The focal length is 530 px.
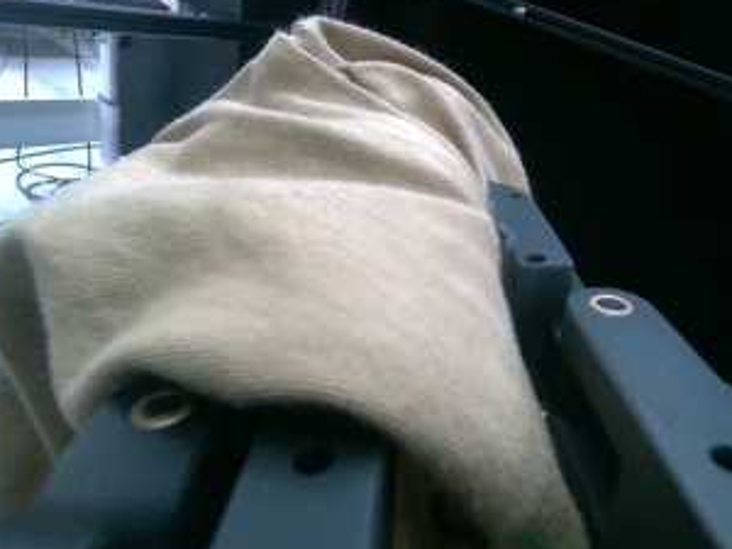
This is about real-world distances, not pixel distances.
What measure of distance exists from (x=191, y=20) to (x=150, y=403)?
1.501 m

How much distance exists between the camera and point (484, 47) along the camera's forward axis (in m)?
1.282

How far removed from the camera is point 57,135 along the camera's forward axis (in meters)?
1.819

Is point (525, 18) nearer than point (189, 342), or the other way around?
point (189, 342)

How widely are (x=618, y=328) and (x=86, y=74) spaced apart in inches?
86.63

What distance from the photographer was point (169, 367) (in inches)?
2.63

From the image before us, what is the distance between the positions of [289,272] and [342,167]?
2.7cm

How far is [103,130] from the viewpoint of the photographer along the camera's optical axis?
1.852 m

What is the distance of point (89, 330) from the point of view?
7.5cm

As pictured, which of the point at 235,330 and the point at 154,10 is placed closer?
the point at 235,330

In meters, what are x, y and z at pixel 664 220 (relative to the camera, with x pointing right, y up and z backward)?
(0.692, 0.125, -1.165)

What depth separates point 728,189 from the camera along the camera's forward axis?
3.538ft

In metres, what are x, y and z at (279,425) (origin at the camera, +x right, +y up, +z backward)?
(-0.010, -0.018, -0.064)

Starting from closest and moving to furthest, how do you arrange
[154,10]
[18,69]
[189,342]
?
[189,342] → [154,10] → [18,69]

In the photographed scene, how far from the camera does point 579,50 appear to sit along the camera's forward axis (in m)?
1.159

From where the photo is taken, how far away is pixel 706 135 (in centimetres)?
107.2

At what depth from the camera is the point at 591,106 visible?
3.881 ft

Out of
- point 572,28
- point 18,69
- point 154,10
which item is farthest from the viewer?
point 18,69

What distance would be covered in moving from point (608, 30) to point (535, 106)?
0.224 meters

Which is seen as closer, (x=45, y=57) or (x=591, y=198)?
(x=591, y=198)

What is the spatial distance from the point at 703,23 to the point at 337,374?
1.297 m

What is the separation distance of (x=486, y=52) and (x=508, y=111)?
0.496ft

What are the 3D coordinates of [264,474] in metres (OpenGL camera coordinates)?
(-0.011, -0.021, -0.057)
